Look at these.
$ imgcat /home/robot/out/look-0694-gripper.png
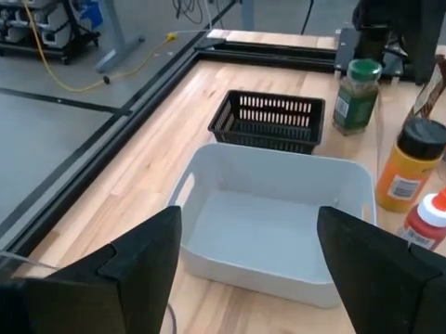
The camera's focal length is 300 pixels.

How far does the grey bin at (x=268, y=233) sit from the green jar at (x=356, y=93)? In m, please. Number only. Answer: 0.242
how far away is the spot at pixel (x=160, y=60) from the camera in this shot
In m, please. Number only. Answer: 2.619
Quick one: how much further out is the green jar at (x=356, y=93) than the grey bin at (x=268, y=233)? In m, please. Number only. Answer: 0.072
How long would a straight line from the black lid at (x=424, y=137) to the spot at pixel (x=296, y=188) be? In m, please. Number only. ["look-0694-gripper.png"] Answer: 0.144
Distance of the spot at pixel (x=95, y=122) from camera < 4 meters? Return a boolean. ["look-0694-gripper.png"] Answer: True
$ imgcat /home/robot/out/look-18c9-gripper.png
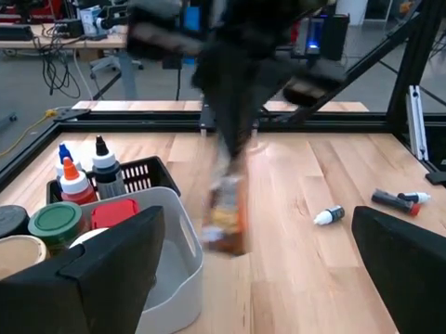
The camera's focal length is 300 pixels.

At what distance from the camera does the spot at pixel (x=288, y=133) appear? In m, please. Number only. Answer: 0.641
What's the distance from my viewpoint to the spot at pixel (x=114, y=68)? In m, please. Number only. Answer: 3.721
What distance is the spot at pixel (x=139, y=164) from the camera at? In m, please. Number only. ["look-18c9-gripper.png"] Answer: 0.459
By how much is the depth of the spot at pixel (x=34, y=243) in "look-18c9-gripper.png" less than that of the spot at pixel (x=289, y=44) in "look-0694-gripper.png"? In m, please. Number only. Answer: 0.477
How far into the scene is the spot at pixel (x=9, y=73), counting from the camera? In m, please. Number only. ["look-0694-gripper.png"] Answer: 2.618
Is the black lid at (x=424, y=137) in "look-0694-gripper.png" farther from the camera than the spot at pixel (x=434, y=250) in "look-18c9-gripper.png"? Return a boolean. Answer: True
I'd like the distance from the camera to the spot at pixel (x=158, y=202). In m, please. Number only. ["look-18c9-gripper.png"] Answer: 0.353
